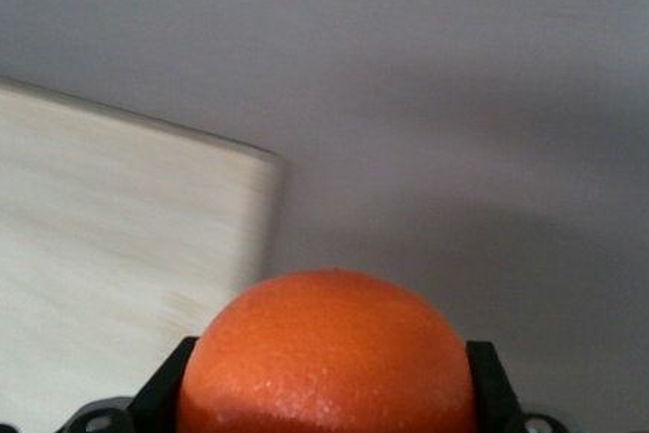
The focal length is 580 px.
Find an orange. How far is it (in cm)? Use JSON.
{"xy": [328, 399], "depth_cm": 11.6}
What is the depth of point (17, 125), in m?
0.277
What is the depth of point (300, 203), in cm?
29.3
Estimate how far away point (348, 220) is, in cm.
29.4
